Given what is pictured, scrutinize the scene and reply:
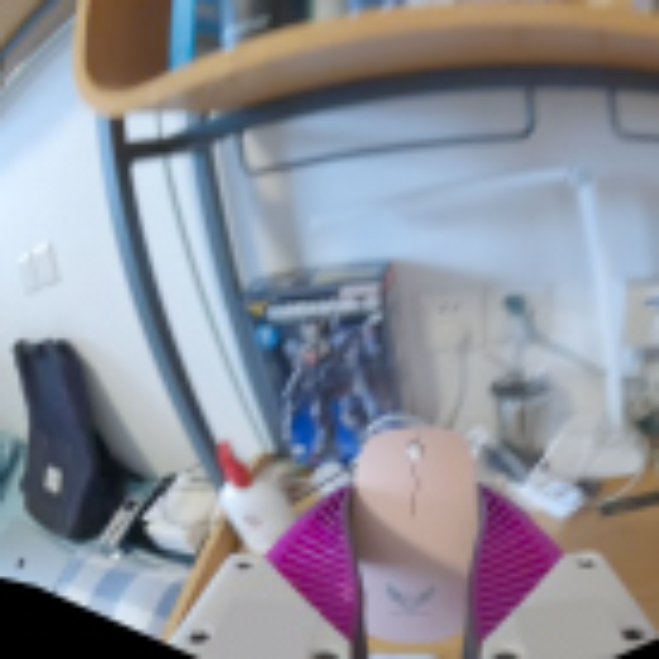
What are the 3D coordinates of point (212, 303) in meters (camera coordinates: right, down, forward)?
(-0.186, -0.041, 0.643)

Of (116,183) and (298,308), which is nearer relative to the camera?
(116,183)

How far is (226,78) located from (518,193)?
0.387 meters

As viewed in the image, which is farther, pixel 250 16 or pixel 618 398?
pixel 618 398

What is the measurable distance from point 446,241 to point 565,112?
0.789 feet

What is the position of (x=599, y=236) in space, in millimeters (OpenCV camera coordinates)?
(307, -111, 402)

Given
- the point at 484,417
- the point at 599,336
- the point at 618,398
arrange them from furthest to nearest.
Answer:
the point at 484,417 > the point at 599,336 > the point at 618,398

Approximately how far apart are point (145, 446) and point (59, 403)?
0.240 meters

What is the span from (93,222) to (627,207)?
89.1cm

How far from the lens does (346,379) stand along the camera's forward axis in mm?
565

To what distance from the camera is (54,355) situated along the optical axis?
30.76 inches

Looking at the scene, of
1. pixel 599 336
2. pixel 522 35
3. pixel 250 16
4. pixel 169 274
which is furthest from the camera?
pixel 169 274

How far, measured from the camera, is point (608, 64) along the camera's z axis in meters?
0.267

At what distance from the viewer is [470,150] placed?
0.474 m

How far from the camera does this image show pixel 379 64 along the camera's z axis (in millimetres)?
299

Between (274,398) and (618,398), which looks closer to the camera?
(618,398)

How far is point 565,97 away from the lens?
1.335 ft

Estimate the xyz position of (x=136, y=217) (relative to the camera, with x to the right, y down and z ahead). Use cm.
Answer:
(-20.5, -11.3, 38.8)

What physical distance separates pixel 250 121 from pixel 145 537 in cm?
78.0

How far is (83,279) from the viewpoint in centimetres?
74.7

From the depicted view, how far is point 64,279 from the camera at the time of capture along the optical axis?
76.5 cm

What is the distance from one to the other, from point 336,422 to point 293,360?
4.49 inches

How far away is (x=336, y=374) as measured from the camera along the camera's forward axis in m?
0.565
